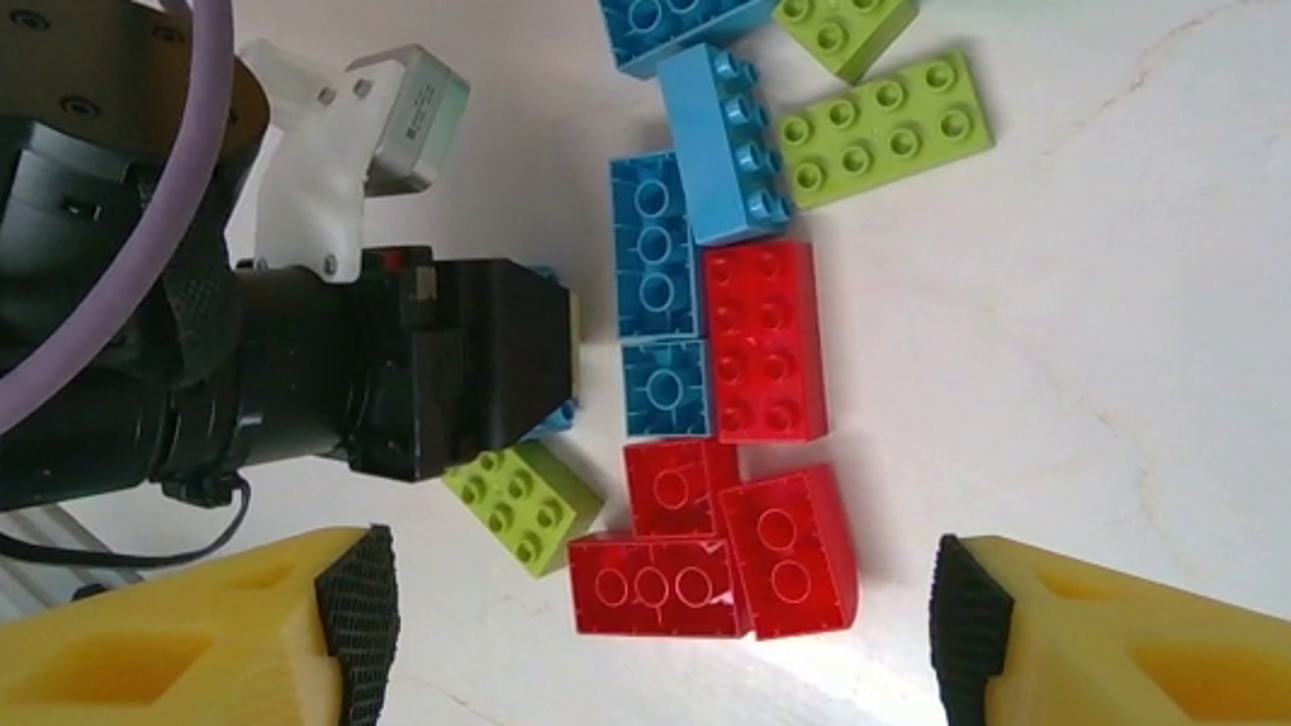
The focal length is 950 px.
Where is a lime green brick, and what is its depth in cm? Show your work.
Position in the image: (910, 121)
Edges: (784, 163), (978, 97)
Size in the image = sqrt((978 - 784)^2 + (163 - 97)^2) = 205 px
True size: about 6.4 cm
Depth = focal length * true size / size in the image = 950 * 6.4 / 205 = 29.7 cm
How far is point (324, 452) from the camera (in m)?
0.280
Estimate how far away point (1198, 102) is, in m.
0.263
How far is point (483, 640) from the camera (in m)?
0.377
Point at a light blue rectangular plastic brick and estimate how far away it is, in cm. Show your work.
Position in the image: (652, 237)
Edges: (652, 155), (662, 336)
Size in the image = sqrt((662 - 652)^2 + (336 - 155)^2) = 181 px
True size: about 6.3 cm
Depth = focal length * true size / size in the image = 950 * 6.3 / 181 = 33.1 cm
